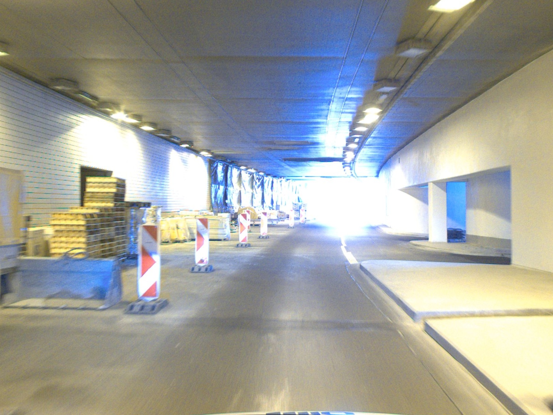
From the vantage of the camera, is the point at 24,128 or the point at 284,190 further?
the point at 284,190

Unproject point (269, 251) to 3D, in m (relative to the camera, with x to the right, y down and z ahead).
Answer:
(-0.24, 1.39, 18.68)

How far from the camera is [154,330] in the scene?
276 inches

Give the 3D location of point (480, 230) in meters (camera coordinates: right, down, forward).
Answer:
(7.53, 0.82, 20.51)

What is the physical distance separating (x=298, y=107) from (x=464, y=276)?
856cm

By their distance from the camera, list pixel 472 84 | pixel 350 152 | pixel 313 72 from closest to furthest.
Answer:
1. pixel 313 72
2. pixel 472 84
3. pixel 350 152

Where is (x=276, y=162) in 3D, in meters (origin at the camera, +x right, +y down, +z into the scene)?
(-0.01, -3.14, 41.03)

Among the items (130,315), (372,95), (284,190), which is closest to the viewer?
(130,315)

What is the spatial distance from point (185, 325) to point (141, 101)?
1110 cm

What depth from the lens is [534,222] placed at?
12.0 metres

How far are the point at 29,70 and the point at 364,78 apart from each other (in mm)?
7959

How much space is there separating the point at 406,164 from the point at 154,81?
17735mm

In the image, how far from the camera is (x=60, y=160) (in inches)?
612

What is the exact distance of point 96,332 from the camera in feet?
22.0

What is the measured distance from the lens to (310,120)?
2024 cm

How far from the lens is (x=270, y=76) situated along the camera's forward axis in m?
13.4

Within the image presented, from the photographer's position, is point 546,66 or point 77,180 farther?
point 77,180

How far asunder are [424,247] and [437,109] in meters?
5.27

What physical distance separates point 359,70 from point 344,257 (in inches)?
229

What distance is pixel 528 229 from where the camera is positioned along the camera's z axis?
40.1 feet

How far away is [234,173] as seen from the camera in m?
44.5

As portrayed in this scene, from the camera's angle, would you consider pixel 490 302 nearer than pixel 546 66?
Yes

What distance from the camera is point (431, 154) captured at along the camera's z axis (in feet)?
72.3
